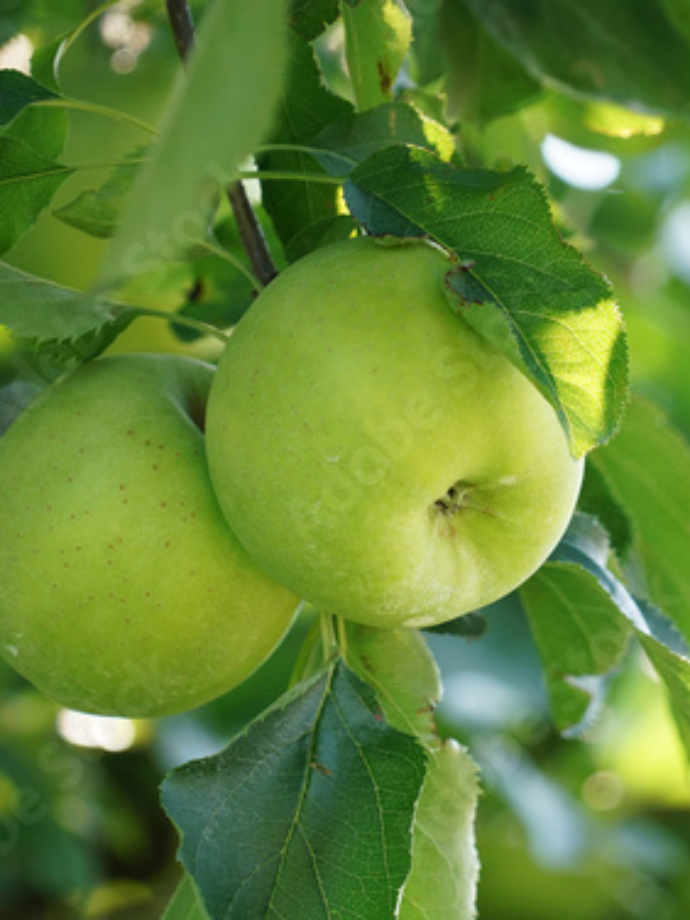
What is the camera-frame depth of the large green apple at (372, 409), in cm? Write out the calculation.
Edges: (271, 281), (493, 603)
Physical size across the view ≈ 7.2 cm
Size in pixels = √((493 - 271)² + (603 - 281)²) = 391 px
Focal length ≈ 3330 px
Depth = focal length × physical size / size in pixels = 3330 × 7.2 / 391 = 61.3 cm
